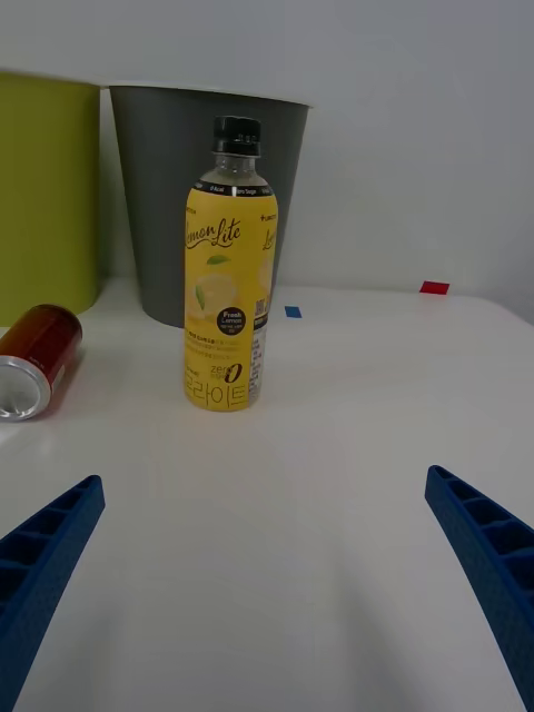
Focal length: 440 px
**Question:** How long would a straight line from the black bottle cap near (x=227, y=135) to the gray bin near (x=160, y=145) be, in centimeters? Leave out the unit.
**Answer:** 14.1

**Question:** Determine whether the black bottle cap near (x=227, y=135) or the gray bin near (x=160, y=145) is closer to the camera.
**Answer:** black bottle cap

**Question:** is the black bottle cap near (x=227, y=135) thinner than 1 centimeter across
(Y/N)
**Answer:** N

